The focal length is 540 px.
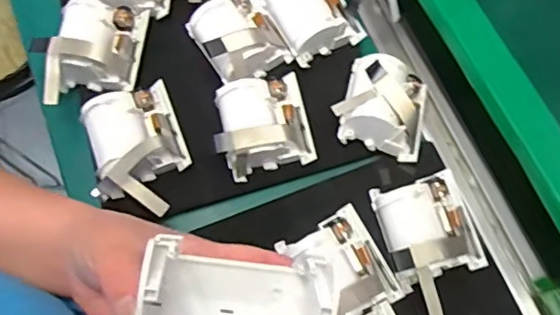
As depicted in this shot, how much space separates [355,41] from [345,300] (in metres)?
0.234

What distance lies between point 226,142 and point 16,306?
178 millimetres

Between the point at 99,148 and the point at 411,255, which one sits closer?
the point at 411,255

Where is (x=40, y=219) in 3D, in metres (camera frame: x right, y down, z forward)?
(-0.150, 0.038, 0.346)

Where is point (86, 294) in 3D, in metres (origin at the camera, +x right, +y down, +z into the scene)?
(-0.113, 0.080, 0.325)

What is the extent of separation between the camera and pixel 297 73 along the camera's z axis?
0.469 m

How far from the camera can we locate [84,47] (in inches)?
17.23

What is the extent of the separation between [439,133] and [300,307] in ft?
0.765

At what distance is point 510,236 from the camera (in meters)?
0.479

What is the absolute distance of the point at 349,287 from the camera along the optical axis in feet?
1.243

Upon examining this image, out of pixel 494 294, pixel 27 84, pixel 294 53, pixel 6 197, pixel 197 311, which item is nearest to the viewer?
pixel 197 311

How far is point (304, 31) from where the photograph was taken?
17.78 inches

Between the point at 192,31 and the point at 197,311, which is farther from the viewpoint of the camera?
the point at 192,31

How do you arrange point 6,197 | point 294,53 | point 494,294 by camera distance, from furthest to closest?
point 294,53 → point 494,294 → point 6,197

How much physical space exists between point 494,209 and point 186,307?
303 millimetres

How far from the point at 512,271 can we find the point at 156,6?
1.262 feet

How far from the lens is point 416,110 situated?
0.447 metres

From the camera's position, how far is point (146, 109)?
0.447 m

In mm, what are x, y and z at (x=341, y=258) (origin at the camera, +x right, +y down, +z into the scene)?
(44, 73, 392)

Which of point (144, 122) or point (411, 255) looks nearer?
point (411, 255)

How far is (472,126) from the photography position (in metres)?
0.560

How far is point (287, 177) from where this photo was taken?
1.501ft

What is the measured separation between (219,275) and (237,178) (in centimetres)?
14.8
